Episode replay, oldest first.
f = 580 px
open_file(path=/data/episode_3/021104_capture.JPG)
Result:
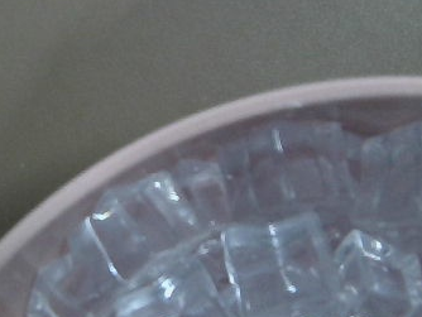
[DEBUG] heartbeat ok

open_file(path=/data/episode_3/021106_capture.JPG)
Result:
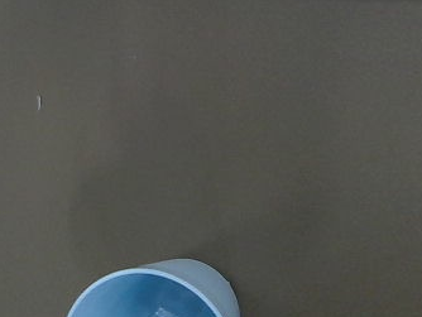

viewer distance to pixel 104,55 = 335 millimetres
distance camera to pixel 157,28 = 329 millimetres
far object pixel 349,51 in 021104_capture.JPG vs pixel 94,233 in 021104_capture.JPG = Pixel 349,51 in 021104_capture.JPG
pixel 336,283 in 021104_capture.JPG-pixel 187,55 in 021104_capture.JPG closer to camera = Pixel 336,283 in 021104_capture.JPG
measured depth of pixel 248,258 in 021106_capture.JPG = 321 millimetres
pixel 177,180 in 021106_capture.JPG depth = 328 millimetres
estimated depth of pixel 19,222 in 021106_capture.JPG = 345 millimetres
